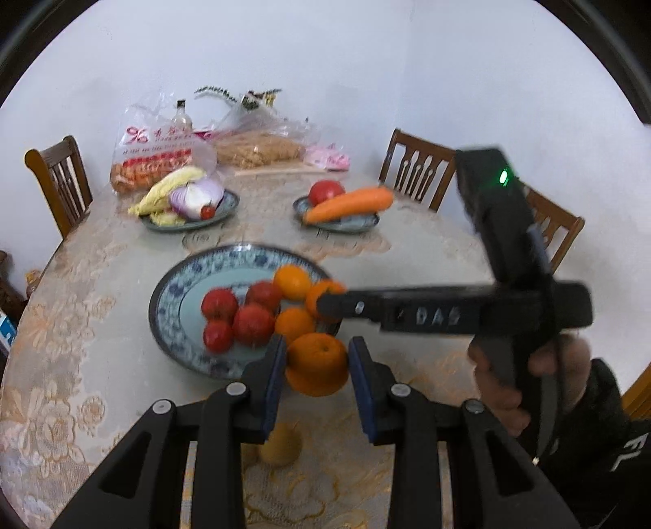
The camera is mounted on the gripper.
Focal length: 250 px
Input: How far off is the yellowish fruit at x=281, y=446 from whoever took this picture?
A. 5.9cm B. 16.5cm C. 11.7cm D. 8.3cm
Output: C
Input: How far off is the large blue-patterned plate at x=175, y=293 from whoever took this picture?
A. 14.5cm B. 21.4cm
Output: B
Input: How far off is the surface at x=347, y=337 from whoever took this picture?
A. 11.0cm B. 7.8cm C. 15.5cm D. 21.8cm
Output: D
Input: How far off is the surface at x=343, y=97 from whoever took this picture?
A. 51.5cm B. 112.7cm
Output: B
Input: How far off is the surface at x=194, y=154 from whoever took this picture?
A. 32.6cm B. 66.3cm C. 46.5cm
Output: C
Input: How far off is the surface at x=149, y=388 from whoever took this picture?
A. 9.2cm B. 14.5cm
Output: B
